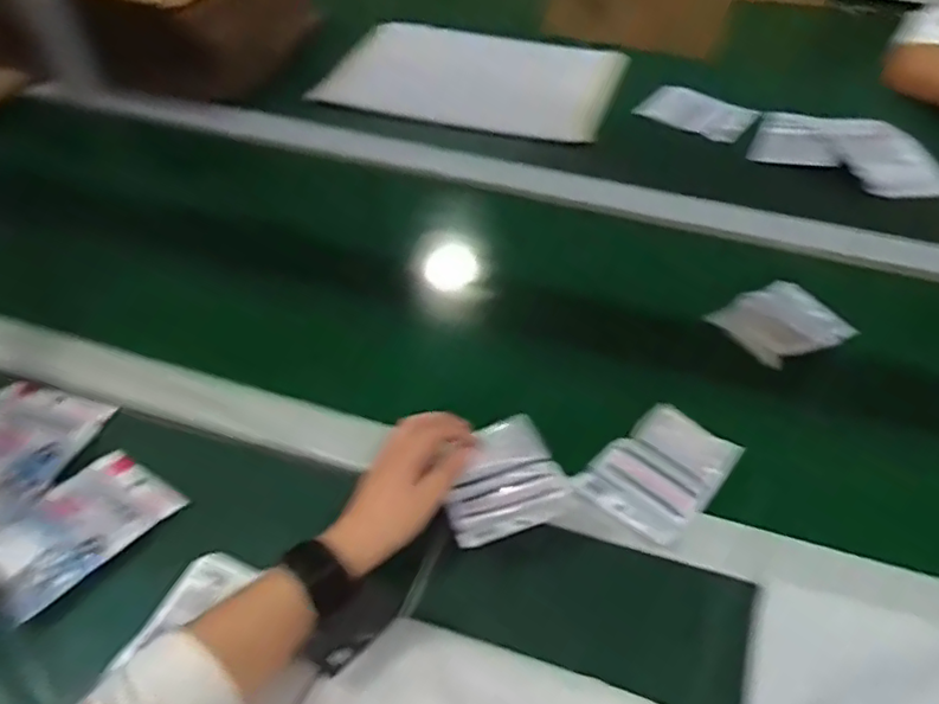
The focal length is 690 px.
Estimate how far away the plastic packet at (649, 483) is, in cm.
61.5
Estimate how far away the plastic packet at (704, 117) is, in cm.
101.2
